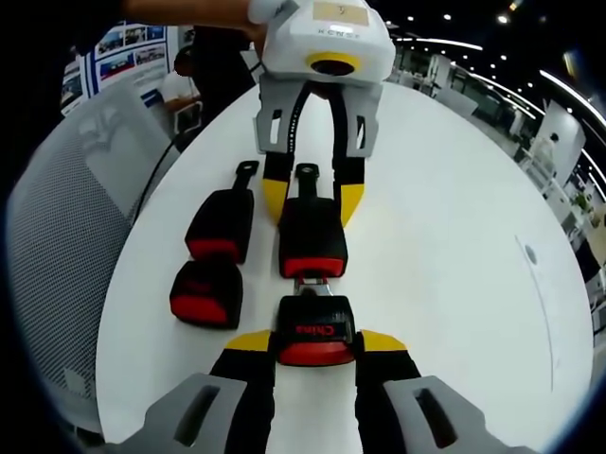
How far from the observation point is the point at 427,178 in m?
0.277

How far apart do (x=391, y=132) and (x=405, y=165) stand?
0.141m

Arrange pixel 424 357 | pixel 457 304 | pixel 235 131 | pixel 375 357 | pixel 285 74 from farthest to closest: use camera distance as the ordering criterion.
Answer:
pixel 235 131 → pixel 457 304 → pixel 424 357 → pixel 285 74 → pixel 375 357

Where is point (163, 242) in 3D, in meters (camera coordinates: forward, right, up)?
(0.176, -0.156, -0.008)

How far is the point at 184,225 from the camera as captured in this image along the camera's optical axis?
0.628 feet

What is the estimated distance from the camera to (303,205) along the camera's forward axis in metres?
0.177

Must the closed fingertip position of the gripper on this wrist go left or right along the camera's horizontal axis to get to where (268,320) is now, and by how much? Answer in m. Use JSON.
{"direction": "left", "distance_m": 0.035}

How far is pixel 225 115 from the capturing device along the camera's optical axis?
15.75 inches

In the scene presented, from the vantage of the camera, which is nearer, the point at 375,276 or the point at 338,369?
the point at 338,369

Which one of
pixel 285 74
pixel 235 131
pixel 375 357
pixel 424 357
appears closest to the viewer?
pixel 375 357

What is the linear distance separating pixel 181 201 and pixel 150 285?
113 mm

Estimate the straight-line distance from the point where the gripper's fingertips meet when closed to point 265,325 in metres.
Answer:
0.040

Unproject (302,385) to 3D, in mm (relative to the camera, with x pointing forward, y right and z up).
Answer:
(113, -5, -106)

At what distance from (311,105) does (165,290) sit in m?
0.514

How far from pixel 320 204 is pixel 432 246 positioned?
0.133m

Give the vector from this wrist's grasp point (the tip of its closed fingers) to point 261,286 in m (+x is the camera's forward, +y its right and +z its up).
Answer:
(0.033, -0.043, 0.020)

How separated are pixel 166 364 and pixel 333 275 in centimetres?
16.1

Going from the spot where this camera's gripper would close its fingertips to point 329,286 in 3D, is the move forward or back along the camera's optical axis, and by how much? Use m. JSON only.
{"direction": "forward", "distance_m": 0.027}

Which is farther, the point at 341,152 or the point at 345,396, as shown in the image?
the point at 341,152

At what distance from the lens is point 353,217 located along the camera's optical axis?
211 millimetres

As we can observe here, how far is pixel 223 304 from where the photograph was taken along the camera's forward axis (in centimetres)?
11.9

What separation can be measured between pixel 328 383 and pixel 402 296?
0.097 meters

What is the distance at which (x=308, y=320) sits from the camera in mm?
114

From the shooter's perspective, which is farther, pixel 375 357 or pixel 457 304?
pixel 457 304

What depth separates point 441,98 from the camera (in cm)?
101.8

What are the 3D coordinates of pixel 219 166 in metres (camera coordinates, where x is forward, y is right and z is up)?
(0.258, -0.129, 0.099)

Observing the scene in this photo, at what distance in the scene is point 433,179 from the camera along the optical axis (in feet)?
0.913
